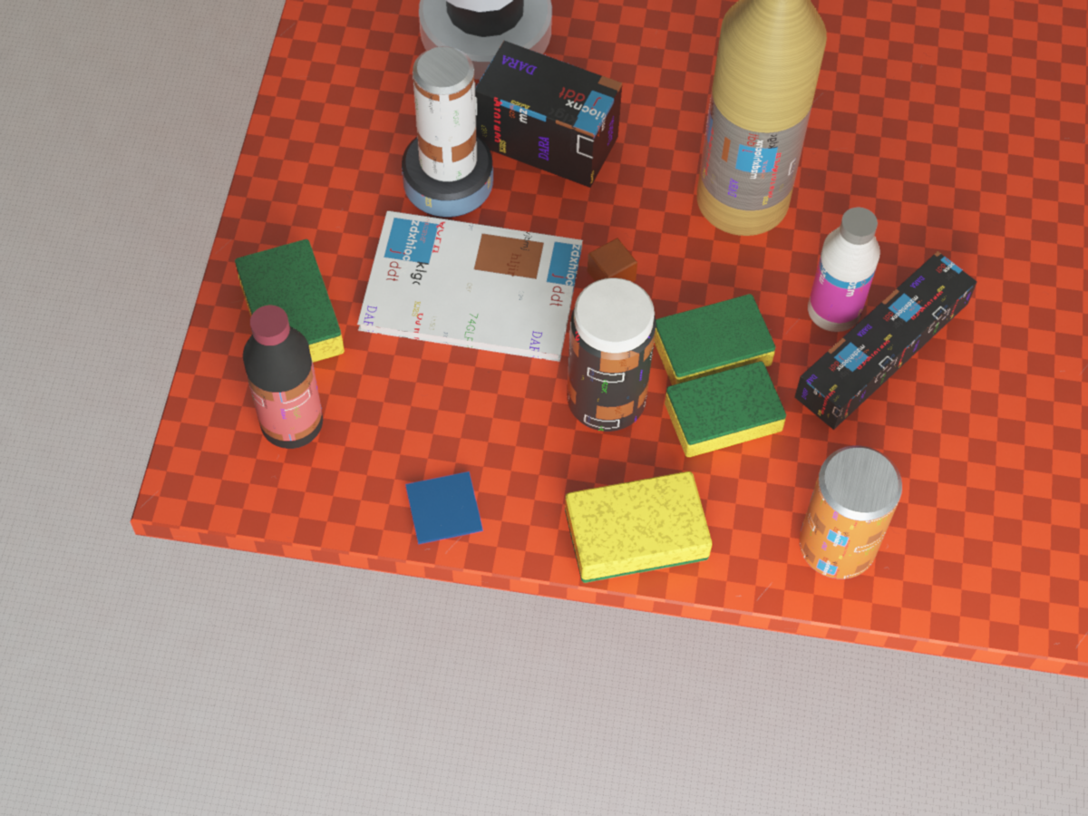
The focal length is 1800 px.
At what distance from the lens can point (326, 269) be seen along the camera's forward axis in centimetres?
165.9

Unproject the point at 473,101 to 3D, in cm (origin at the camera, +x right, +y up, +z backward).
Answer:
(-6.2, 27.1, -159.1)

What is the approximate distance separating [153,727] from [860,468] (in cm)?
118.0

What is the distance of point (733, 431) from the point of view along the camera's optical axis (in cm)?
155.0

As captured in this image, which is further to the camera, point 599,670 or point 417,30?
point 599,670

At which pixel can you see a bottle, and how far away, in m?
(845,272), 1.551 m

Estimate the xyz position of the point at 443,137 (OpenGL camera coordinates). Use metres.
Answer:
(-0.089, 0.241, -1.603)

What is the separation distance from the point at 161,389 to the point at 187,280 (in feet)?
0.60

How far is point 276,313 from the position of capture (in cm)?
144.0

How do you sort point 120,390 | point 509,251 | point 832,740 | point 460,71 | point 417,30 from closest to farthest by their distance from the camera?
point 460,71 → point 509,251 → point 417,30 → point 832,740 → point 120,390

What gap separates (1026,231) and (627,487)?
47.8cm

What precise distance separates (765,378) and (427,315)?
308 millimetres

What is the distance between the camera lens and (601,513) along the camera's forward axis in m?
1.51

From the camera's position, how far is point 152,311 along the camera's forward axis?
257.4 cm

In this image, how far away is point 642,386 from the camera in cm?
153.2

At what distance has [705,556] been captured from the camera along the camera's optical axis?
1.51 m

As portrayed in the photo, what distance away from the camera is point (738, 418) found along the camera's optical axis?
1.56 meters

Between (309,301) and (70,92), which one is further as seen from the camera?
(70,92)
